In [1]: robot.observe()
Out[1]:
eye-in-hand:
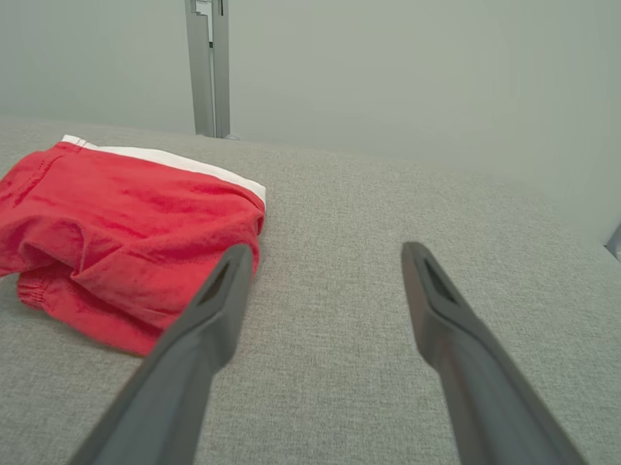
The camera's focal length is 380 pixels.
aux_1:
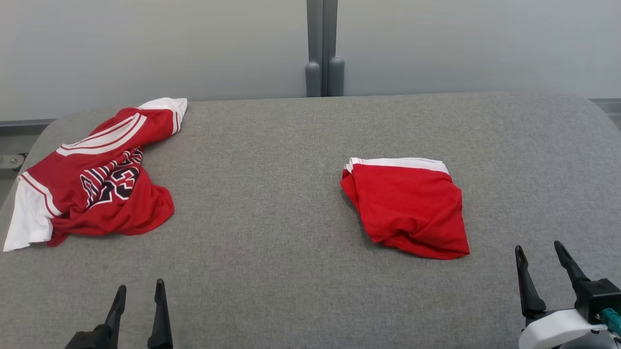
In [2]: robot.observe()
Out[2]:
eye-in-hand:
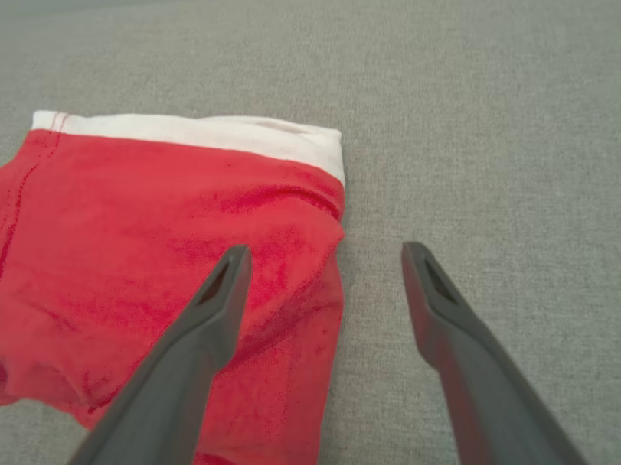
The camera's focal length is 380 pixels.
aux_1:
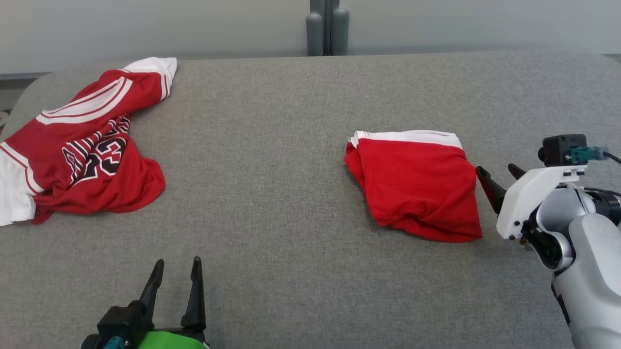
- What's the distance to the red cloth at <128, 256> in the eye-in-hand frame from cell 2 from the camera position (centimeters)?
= 15.7
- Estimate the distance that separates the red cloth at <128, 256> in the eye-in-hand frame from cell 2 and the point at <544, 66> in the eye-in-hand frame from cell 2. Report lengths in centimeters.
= 26.3
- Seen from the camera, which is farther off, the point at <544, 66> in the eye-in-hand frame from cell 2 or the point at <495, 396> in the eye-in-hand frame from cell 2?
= point at <544, 66> in the eye-in-hand frame from cell 2
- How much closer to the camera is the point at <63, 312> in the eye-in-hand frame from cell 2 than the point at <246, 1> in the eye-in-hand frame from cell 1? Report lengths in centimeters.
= 51.1
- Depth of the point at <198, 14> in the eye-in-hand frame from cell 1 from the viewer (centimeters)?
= 66.7
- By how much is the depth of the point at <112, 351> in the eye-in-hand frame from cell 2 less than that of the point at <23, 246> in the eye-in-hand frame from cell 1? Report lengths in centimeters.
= 5.2
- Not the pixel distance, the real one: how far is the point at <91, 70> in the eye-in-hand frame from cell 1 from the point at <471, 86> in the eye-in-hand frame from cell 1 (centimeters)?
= 74.5
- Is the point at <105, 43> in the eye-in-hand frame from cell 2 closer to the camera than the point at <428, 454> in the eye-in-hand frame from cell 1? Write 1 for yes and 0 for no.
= 0
